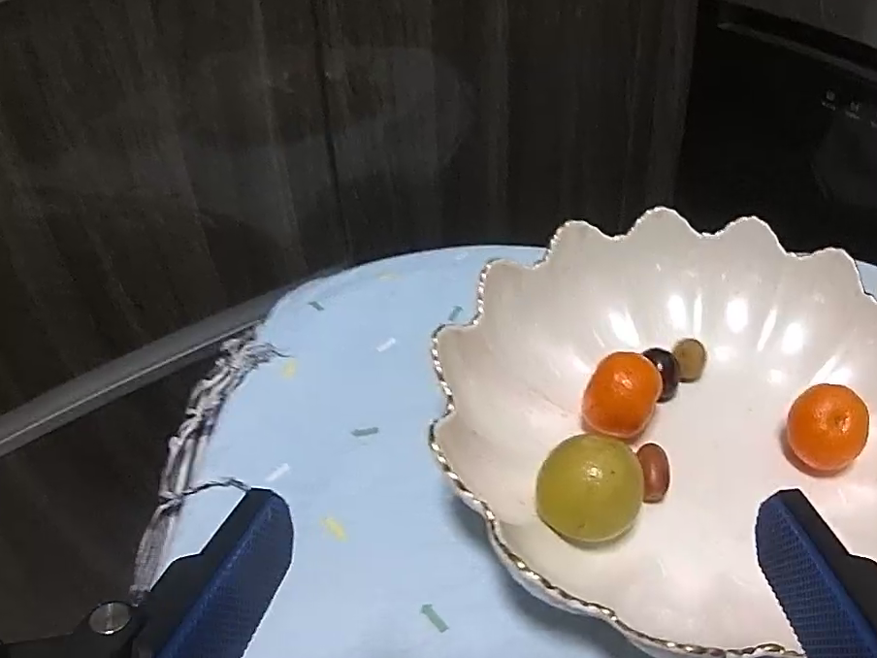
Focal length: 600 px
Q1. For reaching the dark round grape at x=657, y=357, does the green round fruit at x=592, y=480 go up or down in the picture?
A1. up

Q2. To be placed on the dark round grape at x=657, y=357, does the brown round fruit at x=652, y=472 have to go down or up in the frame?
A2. up

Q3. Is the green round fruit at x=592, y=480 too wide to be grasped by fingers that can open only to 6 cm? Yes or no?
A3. no

